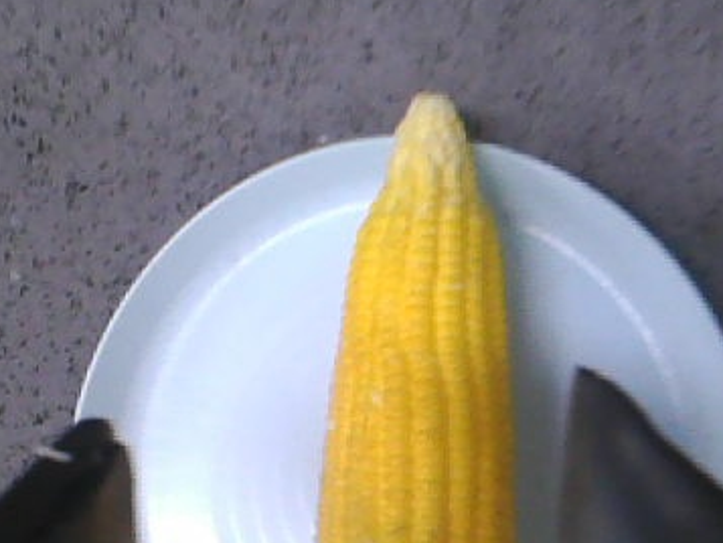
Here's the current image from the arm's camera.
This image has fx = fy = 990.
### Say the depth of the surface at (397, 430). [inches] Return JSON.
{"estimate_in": 9.7}

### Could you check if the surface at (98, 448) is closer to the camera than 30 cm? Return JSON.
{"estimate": true}

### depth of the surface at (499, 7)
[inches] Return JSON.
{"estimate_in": 12.2}

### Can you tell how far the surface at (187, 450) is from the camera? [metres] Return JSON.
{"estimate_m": 0.293}

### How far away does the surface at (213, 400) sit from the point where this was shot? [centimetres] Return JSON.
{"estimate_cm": 29.5}

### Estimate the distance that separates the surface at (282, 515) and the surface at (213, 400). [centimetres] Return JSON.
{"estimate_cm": 3.9}

